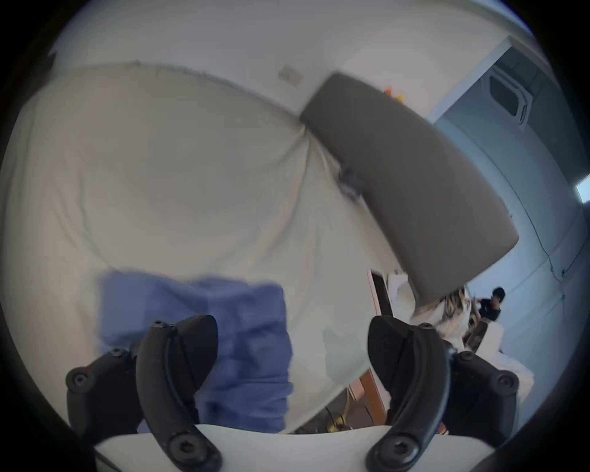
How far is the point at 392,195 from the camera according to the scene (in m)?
0.671

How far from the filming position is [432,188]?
1.738 feet

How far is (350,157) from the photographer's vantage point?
2.746 ft

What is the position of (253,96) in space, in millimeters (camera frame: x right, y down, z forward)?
(-280, -939, 904)

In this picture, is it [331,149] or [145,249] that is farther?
[331,149]

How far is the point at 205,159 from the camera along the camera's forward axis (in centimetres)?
33.0

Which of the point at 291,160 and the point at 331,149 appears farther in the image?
the point at 331,149

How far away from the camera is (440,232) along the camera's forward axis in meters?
0.511

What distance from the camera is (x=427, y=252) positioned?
552mm

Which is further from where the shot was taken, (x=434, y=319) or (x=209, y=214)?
(x=434, y=319)

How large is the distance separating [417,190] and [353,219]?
12.40 inches

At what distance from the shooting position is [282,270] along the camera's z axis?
296 millimetres

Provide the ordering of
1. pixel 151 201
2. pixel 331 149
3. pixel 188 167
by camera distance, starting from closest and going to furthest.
pixel 151 201
pixel 188 167
pixel 331 149

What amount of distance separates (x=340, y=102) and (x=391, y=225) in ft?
2.755

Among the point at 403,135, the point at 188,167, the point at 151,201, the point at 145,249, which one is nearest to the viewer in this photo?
the point at 145,249

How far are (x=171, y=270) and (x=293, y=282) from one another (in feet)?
0.638

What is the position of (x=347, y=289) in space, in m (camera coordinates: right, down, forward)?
(0.117, 0.118, 0.368)

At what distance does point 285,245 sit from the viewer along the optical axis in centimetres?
33.4

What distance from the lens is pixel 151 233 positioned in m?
0.191

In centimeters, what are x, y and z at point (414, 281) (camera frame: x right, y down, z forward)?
(48.2, 18.3, 58.5)

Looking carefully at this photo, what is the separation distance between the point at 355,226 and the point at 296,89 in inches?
46.65

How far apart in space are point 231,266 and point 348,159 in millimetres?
848

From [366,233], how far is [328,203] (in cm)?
18.5
